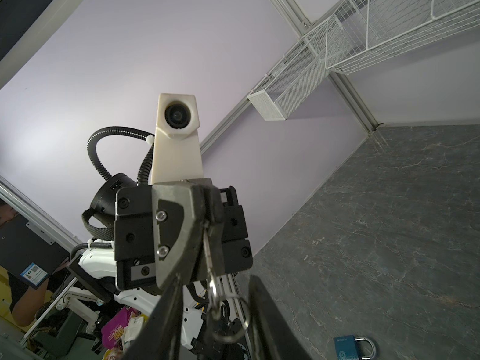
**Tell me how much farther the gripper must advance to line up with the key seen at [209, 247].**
~9 millimeters

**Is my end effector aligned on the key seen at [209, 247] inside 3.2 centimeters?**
yep

